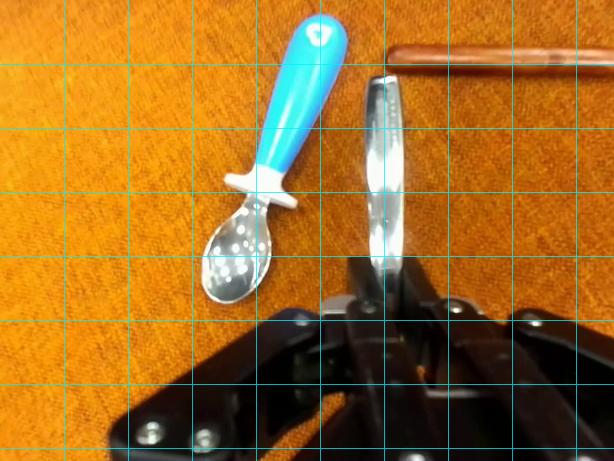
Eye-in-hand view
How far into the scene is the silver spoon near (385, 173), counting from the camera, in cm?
15

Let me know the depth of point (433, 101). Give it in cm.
20

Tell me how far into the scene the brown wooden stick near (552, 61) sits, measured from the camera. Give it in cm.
19

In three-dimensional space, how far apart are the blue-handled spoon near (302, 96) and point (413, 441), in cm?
15

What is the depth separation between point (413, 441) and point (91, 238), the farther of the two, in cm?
14

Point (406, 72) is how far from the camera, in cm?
20

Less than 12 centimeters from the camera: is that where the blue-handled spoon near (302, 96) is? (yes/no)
No.

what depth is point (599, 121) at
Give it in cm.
19

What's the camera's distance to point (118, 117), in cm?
22

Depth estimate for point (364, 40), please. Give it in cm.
21

